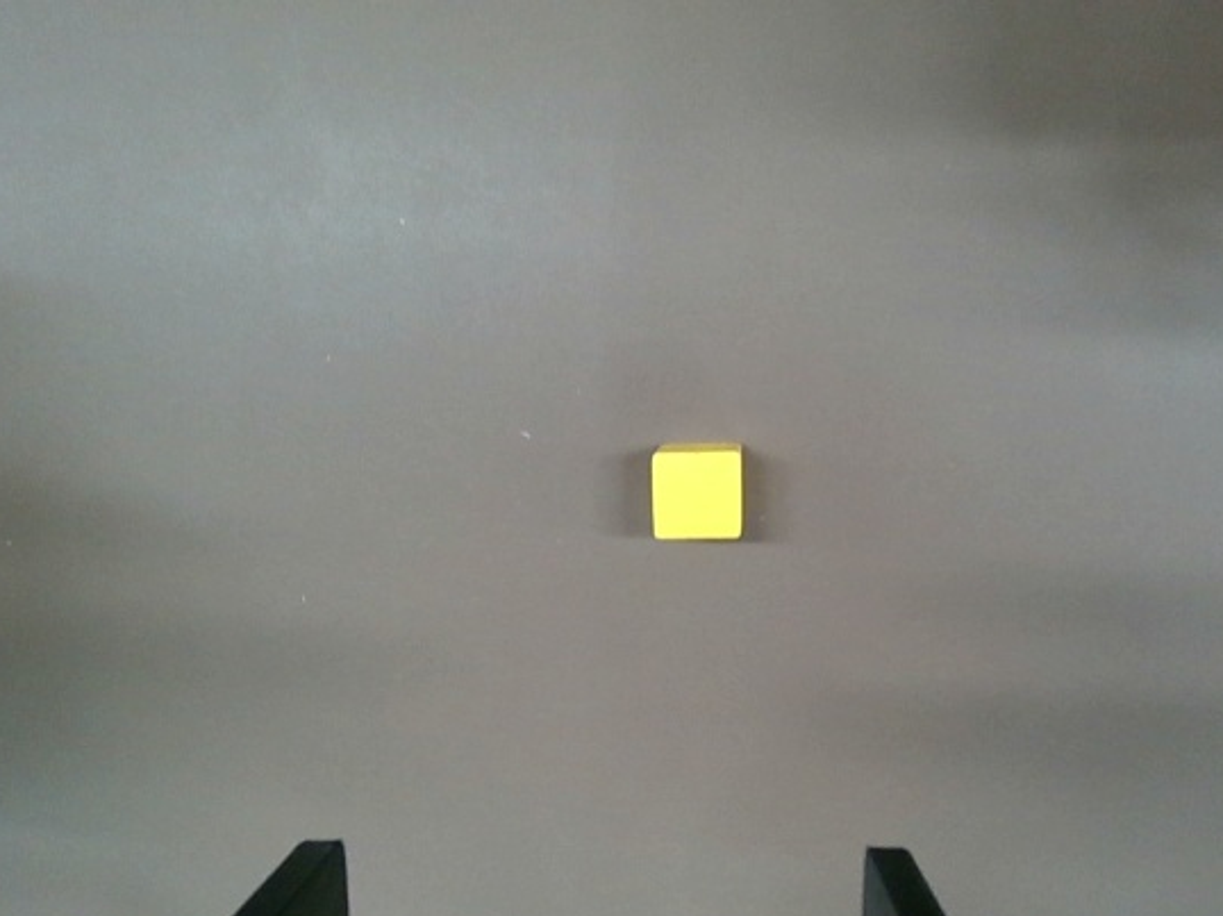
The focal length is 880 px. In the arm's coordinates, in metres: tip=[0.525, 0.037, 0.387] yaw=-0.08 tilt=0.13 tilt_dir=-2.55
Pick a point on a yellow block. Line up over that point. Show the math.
Yellow block: pixel (696, 489)
Where the gripper would land: (706, 538)
Offset right in the image: about -0.006 m
Offset up in the image: about 0.028 m
Image right, in the arm's axes = (cos(yaw), sin(yaw)) = (cos(-0.08), sin(-0.08)) = (0.997, -0.080)
Image up, in the arm's axes = (-sin(yaw), cos(yaw)) = (0.080, 0.997)
Move = offset right * image right + offset up * image up = -0.006 * (0.997, -0.080) + 0.028 * (0.080, 0.997) = (-0.004, 0.028) m
New position = tip + move = (0.525, 0.037) + (-0.004, 0.028) = (0.521, 0.065) m
Length of the move = sqrt((-0.004)^2 + 0.028^2) = 0.028 m
Lined up already (within 0.02 m)? 0.028 >= 0.02, so no
